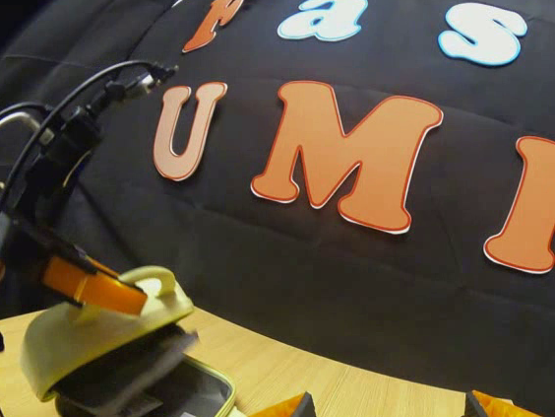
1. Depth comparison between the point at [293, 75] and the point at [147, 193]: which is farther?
The point at [147, 193] sits farther back.
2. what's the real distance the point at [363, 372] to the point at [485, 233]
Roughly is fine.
Roughly 435 mm in a straight line.
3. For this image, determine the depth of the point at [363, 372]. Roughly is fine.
Looks like 614 mm.
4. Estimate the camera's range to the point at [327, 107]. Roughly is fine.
Roughly 612 mm.
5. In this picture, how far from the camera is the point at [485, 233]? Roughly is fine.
It's 484 mm away.
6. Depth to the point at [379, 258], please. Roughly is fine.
Looks like 572 mm.
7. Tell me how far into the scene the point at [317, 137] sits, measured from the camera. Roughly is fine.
I'd estimate 619 mm.
